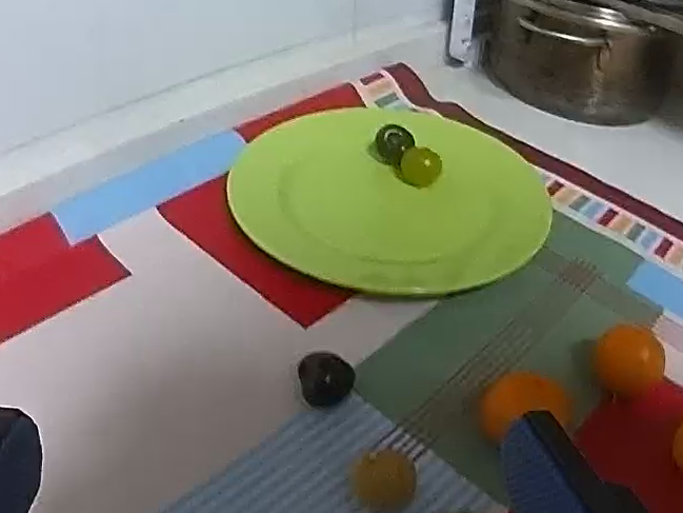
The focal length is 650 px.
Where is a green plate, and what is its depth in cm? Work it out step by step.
Location: (310, 194)
Edge pixels: (228, 190), (550, 215)
Size in pixels = √((550 − 228)² + (215 − 190)²) = 323 px
True size ≈ 21.8 cm
Distance from the camera = focal length × true size / size in pixels = 650 × 21.8 / 323 = 43.9 cm
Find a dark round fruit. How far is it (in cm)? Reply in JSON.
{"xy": [328, 379], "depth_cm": 30.2}
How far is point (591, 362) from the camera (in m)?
0.326
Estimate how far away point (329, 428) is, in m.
0.303
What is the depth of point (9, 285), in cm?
38.2
